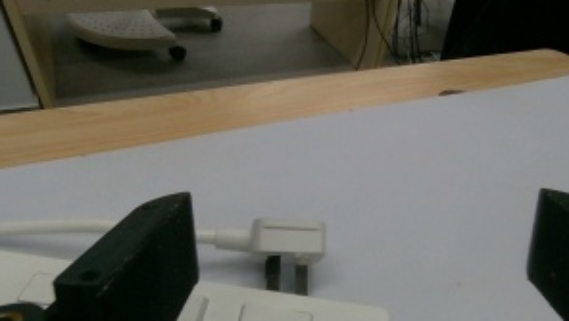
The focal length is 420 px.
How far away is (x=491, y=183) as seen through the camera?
0.29 meters

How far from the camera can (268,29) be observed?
6.842 feet

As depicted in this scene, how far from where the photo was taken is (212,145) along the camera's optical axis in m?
0.30

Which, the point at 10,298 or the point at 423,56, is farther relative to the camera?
the point at 423,56

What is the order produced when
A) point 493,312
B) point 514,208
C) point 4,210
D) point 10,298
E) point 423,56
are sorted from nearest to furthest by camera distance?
point 10,298 → point 493,312 → point 4,210 → point 514,208 → point 423,56

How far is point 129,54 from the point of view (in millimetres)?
1779

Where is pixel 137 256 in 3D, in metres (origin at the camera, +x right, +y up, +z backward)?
(-0.026, -0.017, -0.074)

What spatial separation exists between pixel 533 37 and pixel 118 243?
1335mm

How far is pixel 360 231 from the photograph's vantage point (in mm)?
244

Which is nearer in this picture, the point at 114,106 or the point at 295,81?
the point at 114,106

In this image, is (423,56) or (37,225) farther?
(423,56)

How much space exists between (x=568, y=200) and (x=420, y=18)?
2.19m

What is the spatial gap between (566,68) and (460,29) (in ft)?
3.27

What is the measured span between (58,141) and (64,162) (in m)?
0.06

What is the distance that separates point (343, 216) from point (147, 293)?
0.613ft

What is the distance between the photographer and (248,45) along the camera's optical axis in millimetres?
1937

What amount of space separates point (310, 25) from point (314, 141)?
1975 mm

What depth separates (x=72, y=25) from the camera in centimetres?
172.2

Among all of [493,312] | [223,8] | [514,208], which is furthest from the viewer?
[223,8]

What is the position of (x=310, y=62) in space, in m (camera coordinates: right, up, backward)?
(0.117, 0.424, -1.843)

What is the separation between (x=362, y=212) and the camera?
256 millimetres

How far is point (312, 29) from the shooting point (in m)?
2.13

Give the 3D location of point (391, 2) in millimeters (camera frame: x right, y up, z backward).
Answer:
(383, 560, -1497)
